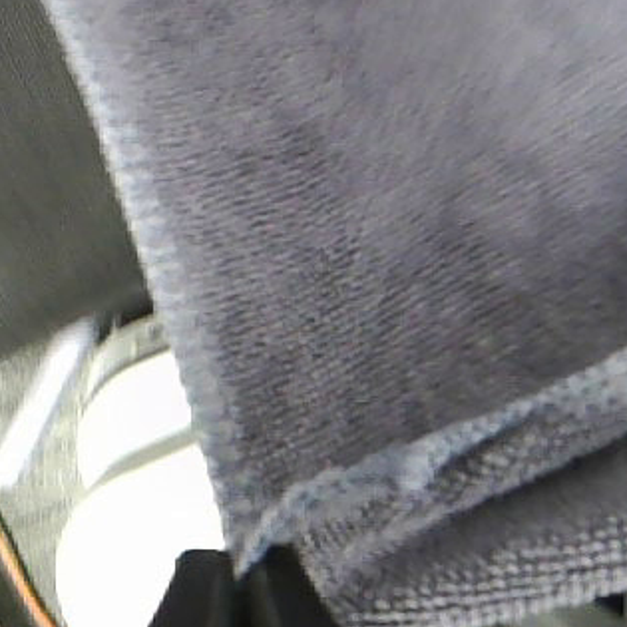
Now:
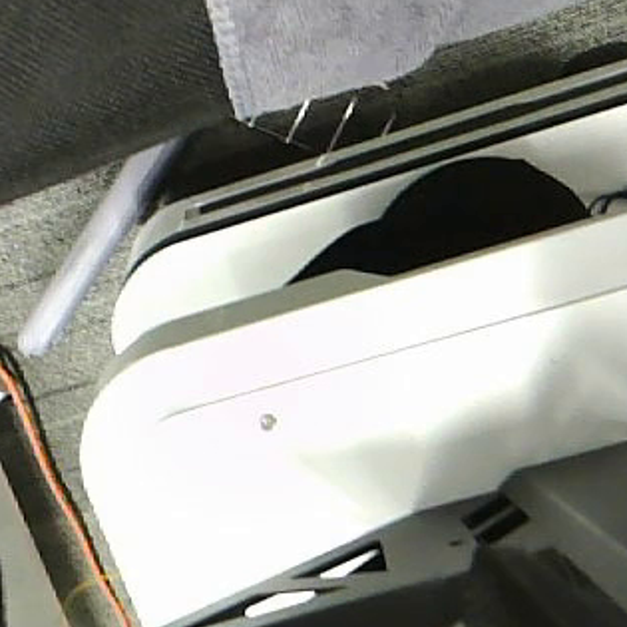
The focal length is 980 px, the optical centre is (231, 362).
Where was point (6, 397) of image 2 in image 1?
out of view
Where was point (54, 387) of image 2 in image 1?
[28, 513]
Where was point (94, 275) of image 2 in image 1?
[58, 400]
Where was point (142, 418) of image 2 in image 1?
[110, 546]
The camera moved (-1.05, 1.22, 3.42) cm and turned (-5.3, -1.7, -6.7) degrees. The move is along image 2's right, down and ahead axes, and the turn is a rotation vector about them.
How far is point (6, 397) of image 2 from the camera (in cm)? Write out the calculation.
Match in image 1: out of view, so can't triangulate
Depth ≈ 96.7 cm
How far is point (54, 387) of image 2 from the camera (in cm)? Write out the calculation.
Match in image 1: (28, 513)
Lens distortion: small
Corrected for the turn = (28, 513) rotated by (5.3, 1.7, 6.7) degrees = (49, 398)
Parallax in y = 398 − 387 = 11 px
Pixels from centre = 398 − 362 = 36 px
Depth = (focal length × move down − pixels from centre × move ahead) ÷ parallax = (980 × 1.22 − 36 × 3.42) ÷ 11 = (1195.6 − 123.12) ÷ 11 = 1072.48 ÷ 11 = 97.5 cm
